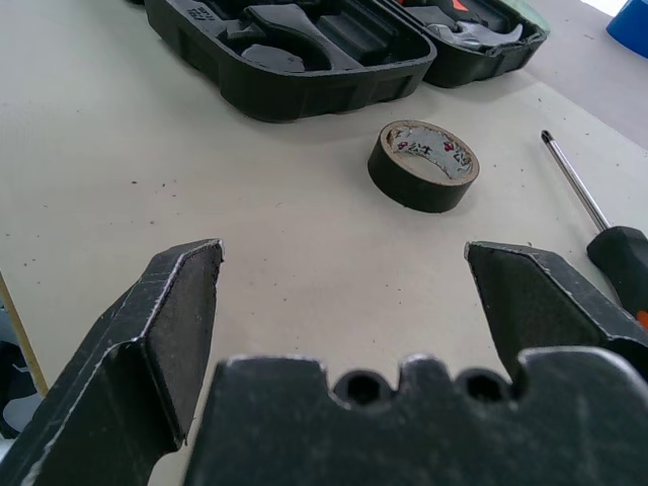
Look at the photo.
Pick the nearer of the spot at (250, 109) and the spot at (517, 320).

The spot at (517, 320).

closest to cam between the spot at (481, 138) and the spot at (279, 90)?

The spot at (279, 90).

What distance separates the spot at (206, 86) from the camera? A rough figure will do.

20 cm.

